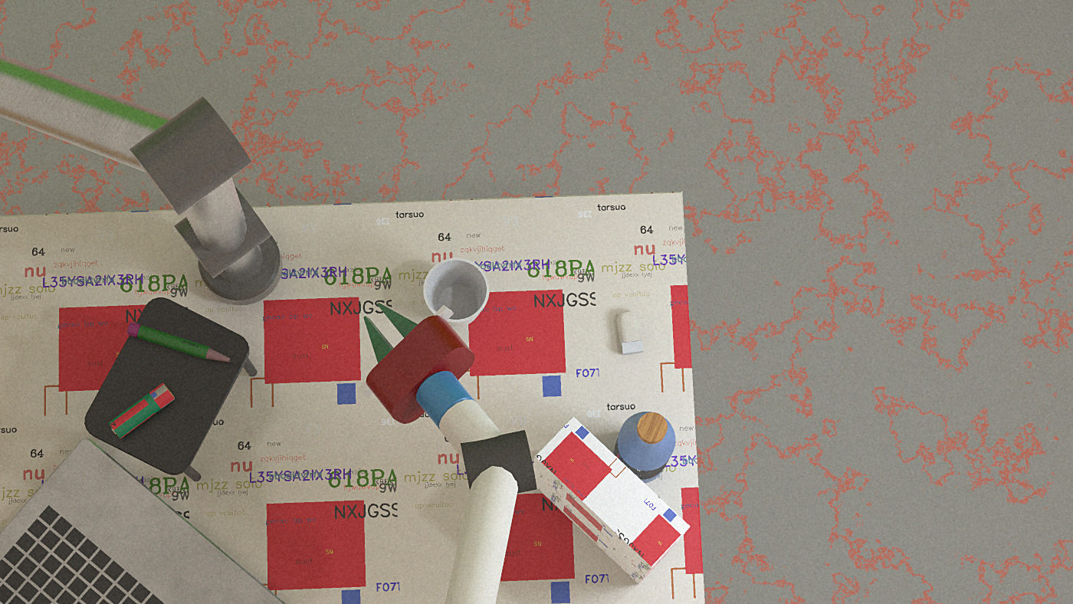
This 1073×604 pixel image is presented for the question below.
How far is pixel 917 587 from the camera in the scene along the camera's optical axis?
121.42 inches

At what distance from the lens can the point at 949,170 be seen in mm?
3207

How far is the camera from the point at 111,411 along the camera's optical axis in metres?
2.281

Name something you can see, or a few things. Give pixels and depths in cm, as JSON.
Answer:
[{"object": "box", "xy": [607, 500], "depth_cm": 217.7}, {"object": "cup", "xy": [457, 290], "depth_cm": 244.5}]

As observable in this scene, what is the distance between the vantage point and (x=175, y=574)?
2.370 m

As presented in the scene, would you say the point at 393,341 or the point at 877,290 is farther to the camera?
the point at 877,290

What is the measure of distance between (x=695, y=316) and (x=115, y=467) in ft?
3.433

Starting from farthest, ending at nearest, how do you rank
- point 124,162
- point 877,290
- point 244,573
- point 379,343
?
1. point 877,290
2. point 244,573
3. point 379,343
4. point 124,162

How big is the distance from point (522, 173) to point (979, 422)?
2.478 feet

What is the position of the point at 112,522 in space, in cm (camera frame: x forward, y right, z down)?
(238.1, -46.4, 24.1)

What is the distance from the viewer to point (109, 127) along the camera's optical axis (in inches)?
72.78

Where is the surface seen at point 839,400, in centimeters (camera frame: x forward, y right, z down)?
(313.7, 43.7, 14.2)

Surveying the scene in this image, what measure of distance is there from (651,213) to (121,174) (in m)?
1.039

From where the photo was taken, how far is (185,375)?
2.290 meters

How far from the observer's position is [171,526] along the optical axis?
2380 mm

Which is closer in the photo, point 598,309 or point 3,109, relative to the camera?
point 3,109

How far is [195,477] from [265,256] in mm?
256

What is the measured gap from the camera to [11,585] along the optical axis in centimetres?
236.5
